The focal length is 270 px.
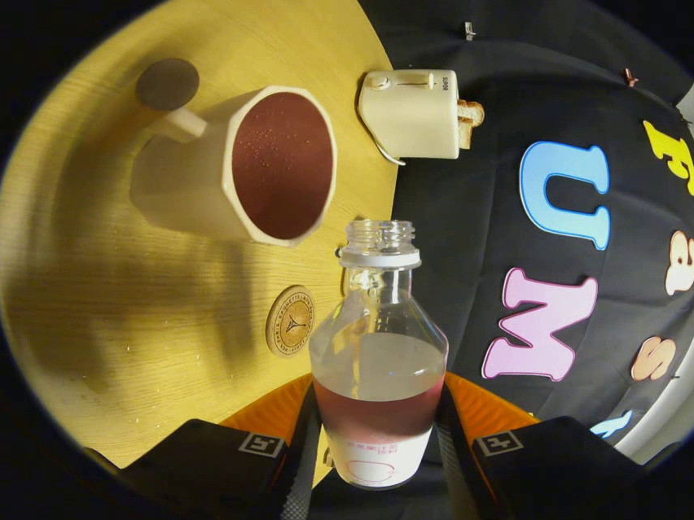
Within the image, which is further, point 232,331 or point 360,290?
point 232,331

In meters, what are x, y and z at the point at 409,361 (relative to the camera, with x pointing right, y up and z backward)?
(0.023, -0.045, -0.093)

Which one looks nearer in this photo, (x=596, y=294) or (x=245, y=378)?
(x=245, y=378)

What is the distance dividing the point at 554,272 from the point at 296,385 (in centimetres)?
67.8

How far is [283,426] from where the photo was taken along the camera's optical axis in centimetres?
8.4

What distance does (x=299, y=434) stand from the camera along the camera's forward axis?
0.260 feet

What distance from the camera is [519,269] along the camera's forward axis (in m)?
0.561

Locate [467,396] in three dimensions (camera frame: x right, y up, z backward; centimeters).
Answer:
(5.2, -7.2, -9.7)

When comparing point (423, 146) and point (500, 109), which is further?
point (500, 109)

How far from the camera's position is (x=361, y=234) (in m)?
0.102

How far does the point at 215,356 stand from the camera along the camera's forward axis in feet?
0.678

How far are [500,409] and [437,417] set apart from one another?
0.036 m

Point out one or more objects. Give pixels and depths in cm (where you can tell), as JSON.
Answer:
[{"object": "dark round disc", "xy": [168, 82]}, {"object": "small round cork coaster", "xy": [290, 321], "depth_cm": 29.6}, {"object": "wooden table", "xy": [125, 285]}, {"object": "clear glass bottle", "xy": [379, 341]}, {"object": "cream mug", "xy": [247, 166]}, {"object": "cream toaster", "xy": [414, 115], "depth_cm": 32.4}]

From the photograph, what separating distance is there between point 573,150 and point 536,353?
2.180 feet

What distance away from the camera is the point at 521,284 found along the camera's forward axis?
56.0 centimetres

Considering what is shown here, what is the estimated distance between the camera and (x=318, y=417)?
0.355 feet

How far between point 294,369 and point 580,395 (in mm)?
881

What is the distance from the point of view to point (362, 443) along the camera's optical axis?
97 millimetres
